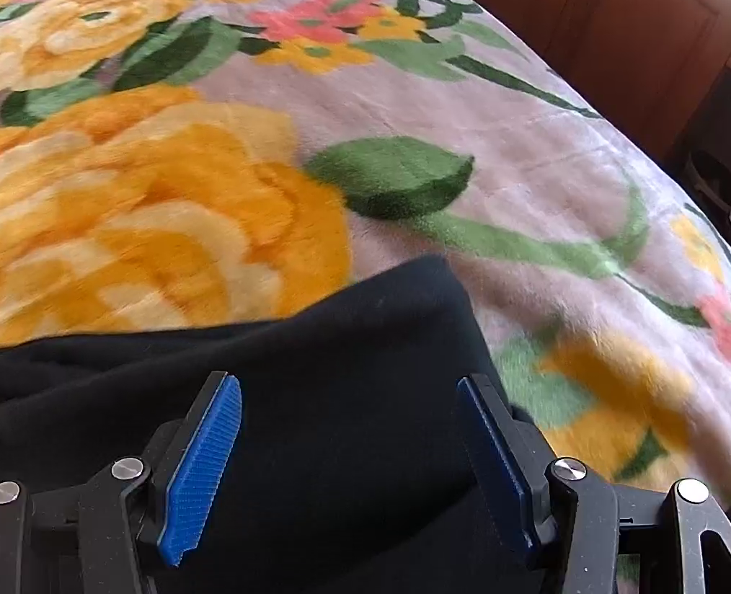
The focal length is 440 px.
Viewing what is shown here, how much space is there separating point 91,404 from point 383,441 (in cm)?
12.0

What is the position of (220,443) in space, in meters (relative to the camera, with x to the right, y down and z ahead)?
(-0.035, 0.037, 0.103)

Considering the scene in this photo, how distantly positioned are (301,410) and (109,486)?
0.343 feet

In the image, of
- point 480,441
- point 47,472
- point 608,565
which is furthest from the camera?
point 47,472

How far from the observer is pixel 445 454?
17.0 cm

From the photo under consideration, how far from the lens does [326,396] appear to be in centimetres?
17.4

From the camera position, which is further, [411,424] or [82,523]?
[411,424]

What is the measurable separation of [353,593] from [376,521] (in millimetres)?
34

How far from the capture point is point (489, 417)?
0.096 metres

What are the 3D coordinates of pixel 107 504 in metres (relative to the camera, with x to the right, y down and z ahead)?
(-0.046, 0.039, 0.065)

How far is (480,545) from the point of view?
0.530 feet

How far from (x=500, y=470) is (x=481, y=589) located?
0.114 metres

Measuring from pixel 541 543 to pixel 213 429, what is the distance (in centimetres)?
7.5

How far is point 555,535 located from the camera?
0.219 feet

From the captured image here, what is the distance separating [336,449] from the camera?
0.167 metres

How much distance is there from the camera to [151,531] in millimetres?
65

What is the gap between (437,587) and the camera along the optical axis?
0.507ft

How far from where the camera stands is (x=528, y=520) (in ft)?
0.231

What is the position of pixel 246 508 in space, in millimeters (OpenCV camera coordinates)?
(-46, 84, 158)

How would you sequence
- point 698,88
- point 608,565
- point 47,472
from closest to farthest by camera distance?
point 608,565 < point 47,472 < point 698,88

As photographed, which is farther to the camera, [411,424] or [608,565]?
[411,424]

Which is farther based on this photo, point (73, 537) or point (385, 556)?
point (385, 556)

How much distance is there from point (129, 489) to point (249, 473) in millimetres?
98
